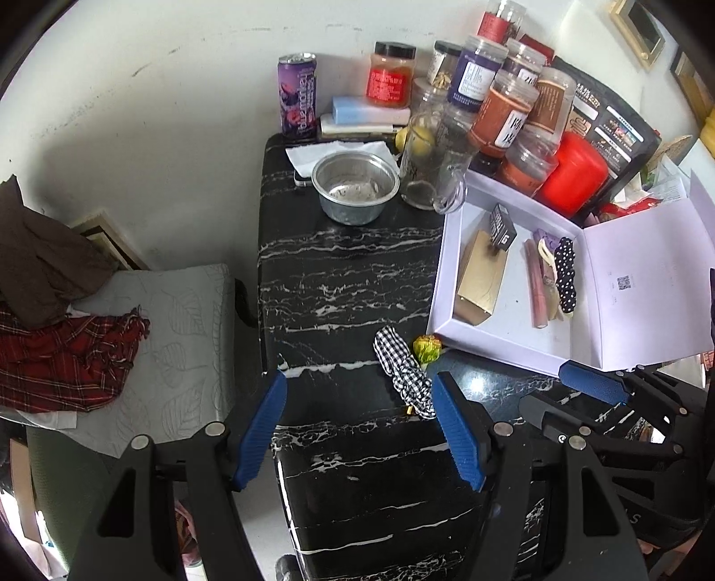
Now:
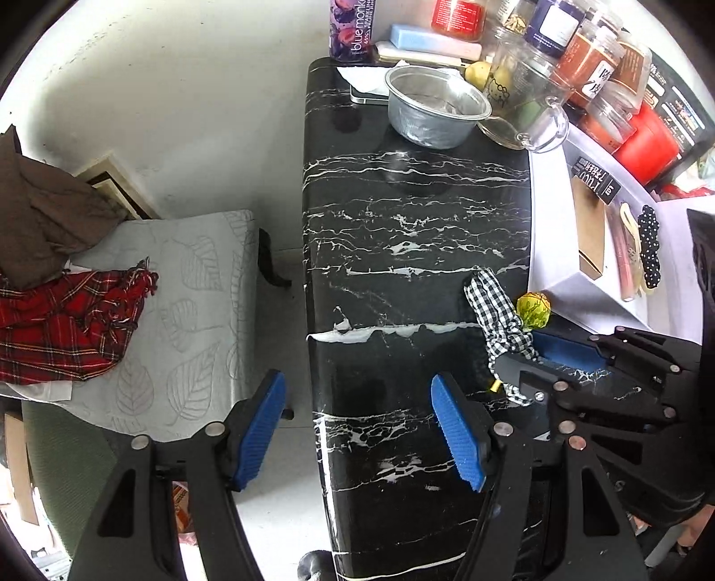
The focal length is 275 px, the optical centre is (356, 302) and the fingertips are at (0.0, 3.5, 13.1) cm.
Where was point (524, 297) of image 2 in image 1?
[416, 341]
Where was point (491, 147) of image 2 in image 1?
[411, 210]
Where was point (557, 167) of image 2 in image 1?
[457, 226]
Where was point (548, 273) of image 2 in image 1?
[438, 319]
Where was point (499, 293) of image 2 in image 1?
[392, 340]
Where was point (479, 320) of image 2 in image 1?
[380, 360]
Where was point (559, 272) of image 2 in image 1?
[442, 320]
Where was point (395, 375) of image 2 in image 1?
[320, 398]
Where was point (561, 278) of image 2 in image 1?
[442, 324]
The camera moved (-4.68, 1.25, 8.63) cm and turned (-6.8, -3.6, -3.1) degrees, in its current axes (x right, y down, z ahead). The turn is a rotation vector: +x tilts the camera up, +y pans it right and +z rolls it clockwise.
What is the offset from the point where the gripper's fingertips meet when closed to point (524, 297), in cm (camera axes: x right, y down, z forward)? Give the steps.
In image 1: (416, 341)
Lens distortion: too large to triangulate
Estimated depth ~ 17.0 cm
Right of the camera ~ 12.0 cm
Down from the camera ~ -0.3 cm
From the fingertips = (right, down, depth) - fingertips = (12.0, -0.3, 17.0) - (0.0, 3.5, 13.1) = (12.0, -3.8, 3.9) cm
Would closing now pinch that exact spot? no
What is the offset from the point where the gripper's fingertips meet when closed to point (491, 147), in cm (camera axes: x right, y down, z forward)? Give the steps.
In image 1: (411, 210)
Lens distortion: too large to triangulate
Estimated depth ~ 23.2 cm
Right of the camera ~ 14.4 cm
Down from the camera ~ -16.5 cm
From the fingertips = (right, down, depth) - fingertips = (14.4, -16.5, 23.2) - (0.0, 3.5, 13.1) = (14.4, -20.0, 10.1) cm
Would closing now pinch that exact spot? no
